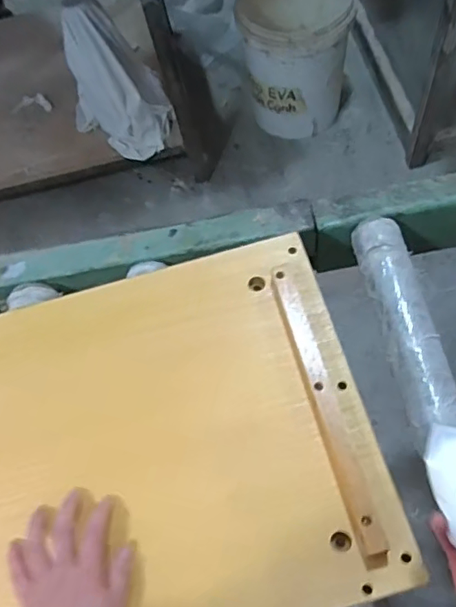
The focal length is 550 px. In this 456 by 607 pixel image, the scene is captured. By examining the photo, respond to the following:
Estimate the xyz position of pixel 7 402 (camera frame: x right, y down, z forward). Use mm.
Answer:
(-234, 107, 594)

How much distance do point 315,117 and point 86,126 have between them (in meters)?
0.656

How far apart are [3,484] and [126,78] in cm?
111.9

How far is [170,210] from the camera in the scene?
1.672 m

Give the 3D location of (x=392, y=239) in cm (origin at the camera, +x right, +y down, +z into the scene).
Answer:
(20.0, -7.6, 67.2)

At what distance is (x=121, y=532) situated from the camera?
0.513m

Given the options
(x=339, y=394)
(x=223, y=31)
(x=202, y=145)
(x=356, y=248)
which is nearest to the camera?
(x=339, y=394)

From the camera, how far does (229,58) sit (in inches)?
75.71

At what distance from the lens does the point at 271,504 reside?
1.694 ft

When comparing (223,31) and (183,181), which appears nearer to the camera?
(183,181)

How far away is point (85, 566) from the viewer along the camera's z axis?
1.563 feet

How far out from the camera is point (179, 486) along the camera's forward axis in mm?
536

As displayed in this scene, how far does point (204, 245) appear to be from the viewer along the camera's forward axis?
2.331 feet

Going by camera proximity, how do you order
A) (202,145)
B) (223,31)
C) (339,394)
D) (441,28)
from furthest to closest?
1. (223,31)
2. (202,145)
3. (441,28)
4. (339,394)

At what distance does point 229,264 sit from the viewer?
0.650 m

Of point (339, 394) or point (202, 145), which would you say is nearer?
point (339, 394)

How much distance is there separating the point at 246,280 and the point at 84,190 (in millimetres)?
1258

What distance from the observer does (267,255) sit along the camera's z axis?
642 millimetres

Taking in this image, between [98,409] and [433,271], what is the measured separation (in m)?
1.126

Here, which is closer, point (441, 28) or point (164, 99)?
point (441, 28)

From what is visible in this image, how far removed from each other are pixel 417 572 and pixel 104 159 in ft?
4.564

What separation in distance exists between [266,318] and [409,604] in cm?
82.0

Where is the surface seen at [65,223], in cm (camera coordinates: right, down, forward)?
(-50.3, -24.5, 178.2)
